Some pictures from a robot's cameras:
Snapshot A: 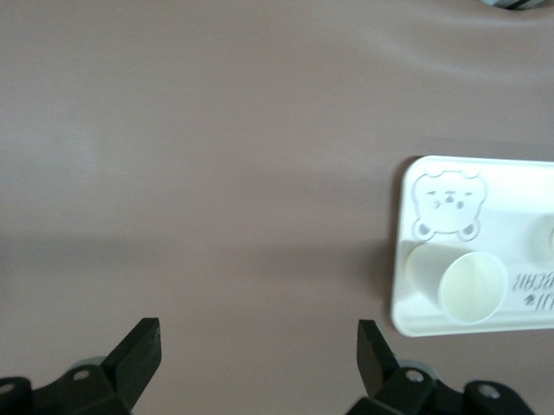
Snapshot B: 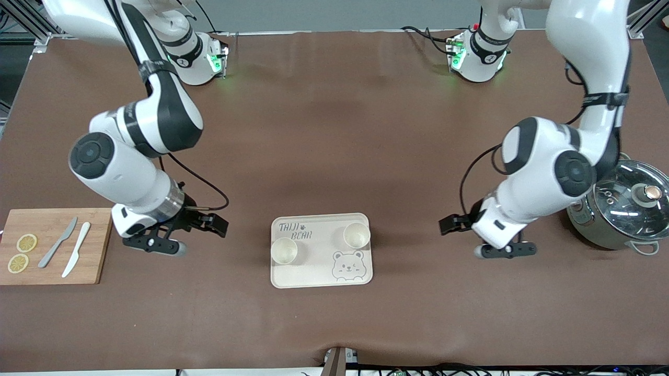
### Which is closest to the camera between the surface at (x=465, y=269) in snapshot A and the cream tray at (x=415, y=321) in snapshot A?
The surface at (x=465, y=269) in snapshot A

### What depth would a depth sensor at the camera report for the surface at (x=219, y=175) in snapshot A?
Approximately 358 mm

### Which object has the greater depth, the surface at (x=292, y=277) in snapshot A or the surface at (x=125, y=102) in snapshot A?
The surface at (x=292, y=277) in snapshot A

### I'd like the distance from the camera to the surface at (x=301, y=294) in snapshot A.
Approximately 390 mm

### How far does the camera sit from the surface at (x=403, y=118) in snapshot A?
Approximately 387 mm

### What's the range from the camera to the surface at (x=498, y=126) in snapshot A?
Approximately 411 mm

